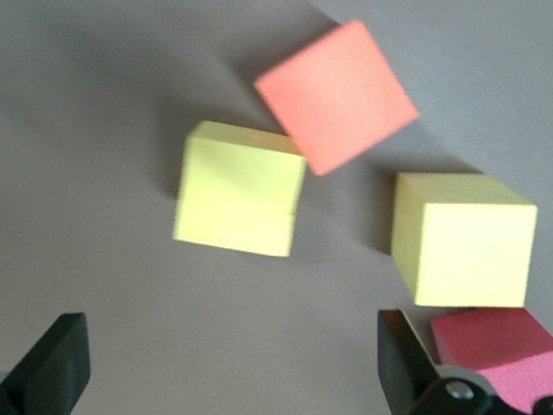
Q1. Which is safer from a crop that removes the bottom part of the photo, the pink block seen at (501, 344) or the orange block seen at (334, 96)?
A1. the orange block

Q2. Which side of the image is free of the pink block seen at (501, 344), left or right?
A2. left

Q3. Suppose the orange block seen at (334, 96) was accidentally set down in the yellow block seen at (242, 175)'s spot. To return it, should it go left or right in this view?
A3. right

Q4. To set a cup down as far from the pink block seen at (501, 344) as possible, which side of the image should it go on, left or right?
A4. left

Q5. In a copy of this image mirrored left-to-right, is the yellow block seen at (242, 175) to the right or left of the orange block seen at (334, 96)?
A5. right

